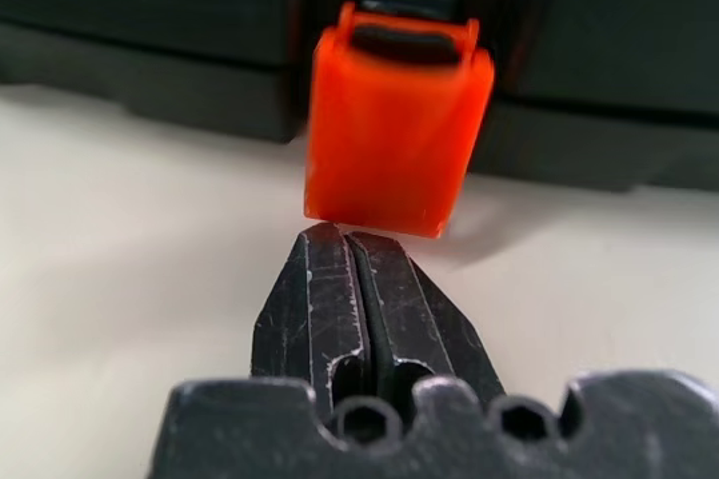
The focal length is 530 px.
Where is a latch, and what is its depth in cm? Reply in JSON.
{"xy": [395, 126], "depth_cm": 7.9}
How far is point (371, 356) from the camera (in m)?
0.065
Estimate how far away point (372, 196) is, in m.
0.090
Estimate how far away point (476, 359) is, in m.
0.062
